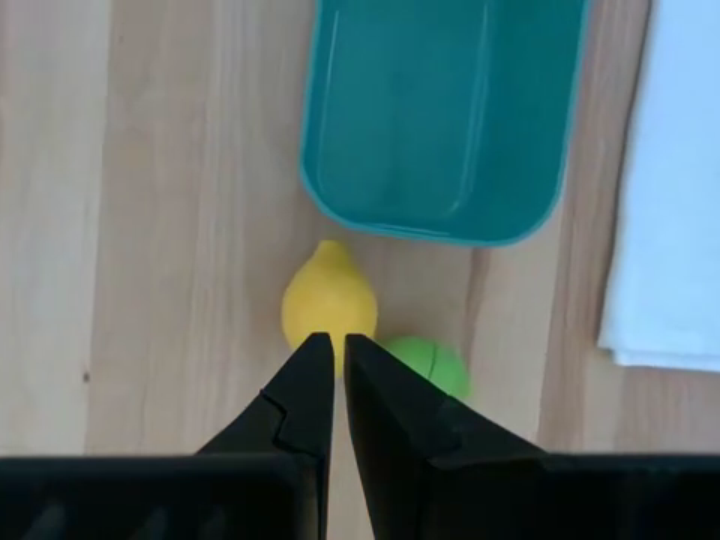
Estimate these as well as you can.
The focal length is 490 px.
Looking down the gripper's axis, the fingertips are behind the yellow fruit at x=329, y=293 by 0.10 m.
